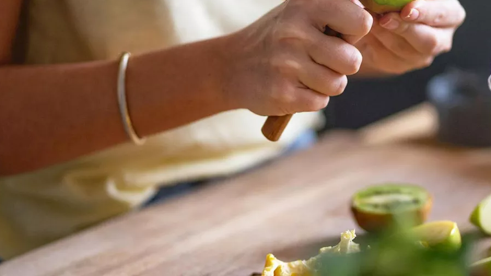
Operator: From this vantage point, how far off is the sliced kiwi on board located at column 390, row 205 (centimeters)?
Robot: Roughly 80.0 cm
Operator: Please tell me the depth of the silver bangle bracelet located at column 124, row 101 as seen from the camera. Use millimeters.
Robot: Roughly 766 mm
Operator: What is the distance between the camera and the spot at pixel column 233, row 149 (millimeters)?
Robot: Roughly 923 mm
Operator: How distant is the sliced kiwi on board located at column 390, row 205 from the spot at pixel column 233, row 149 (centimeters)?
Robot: Roughly 17.2 cm
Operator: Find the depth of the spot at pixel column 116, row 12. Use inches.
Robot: Roughly 32.6 in
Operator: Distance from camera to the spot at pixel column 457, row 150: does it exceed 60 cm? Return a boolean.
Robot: True
